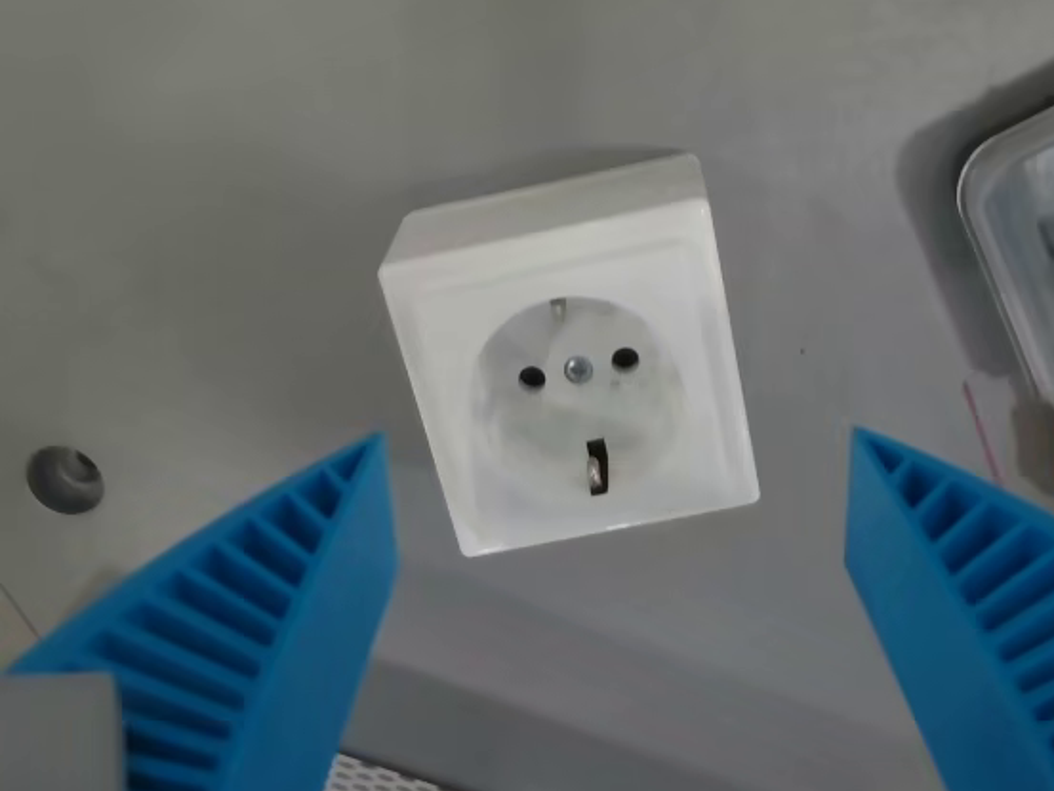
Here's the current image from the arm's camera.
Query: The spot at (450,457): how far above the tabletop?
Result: About 4.8 centimetres
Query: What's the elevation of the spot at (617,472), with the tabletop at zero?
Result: About 4.5 centimetres
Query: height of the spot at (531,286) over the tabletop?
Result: About 4.8 centimetres
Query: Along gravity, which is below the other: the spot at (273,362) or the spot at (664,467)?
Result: The spot at (273,362)
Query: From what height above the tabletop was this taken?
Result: About 24.7 centimetres
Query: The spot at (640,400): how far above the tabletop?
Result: About 3.6 centimetres
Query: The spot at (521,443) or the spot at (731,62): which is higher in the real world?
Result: The spot at (521,443)
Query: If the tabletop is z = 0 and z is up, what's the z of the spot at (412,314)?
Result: About 4.7 centimetres
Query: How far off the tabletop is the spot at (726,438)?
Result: About 4.9 centimetres
